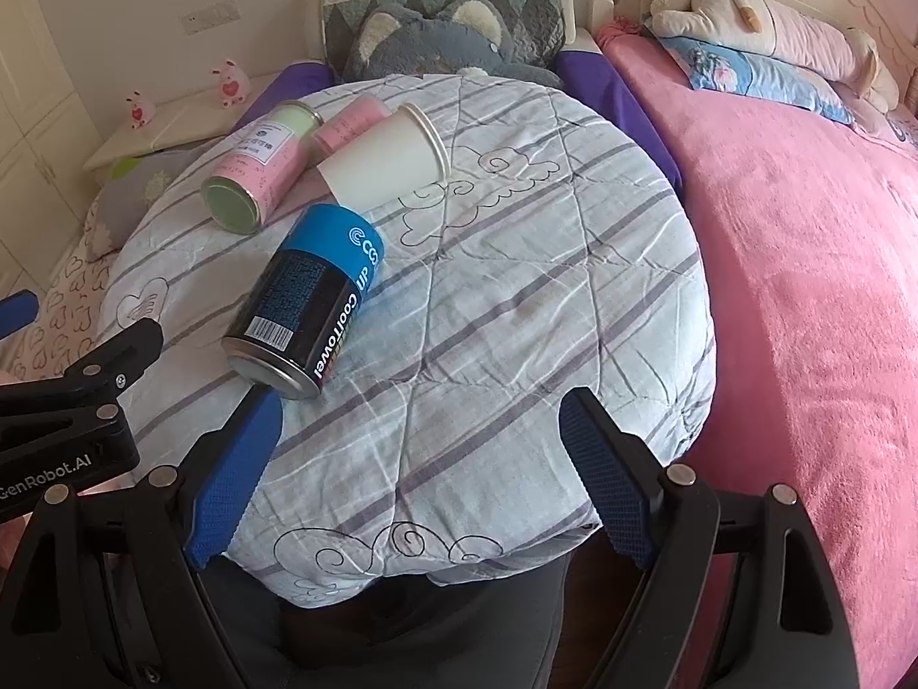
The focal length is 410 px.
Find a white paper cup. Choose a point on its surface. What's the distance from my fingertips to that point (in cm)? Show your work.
Where the fingertips would meet: at (421, 397), depth ≈ 12.9 cm
White paper cup: at (401, 155), depth ≈ 31.0 cm
Ahead = object depth - fingertip depth = 31.0 - 12.9 = 18.1 cm
Right of the fingertips ≈ -1.4 cm
Down from the fingertips ≈ -13.5 cm
Distance = √(ahead² + right² + down²) = √(18.1² + (-1.4)² + (-13.5)²) = 22.6 cm
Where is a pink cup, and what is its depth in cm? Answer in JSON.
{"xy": [364, 110], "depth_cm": 35.3}
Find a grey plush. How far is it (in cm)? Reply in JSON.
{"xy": [468, 37], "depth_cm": 86.8}
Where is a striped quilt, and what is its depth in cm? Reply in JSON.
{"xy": [528, 280], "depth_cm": 27.2}
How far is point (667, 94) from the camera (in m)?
0.722
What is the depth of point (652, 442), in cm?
20.3
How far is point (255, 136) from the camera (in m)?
0.338
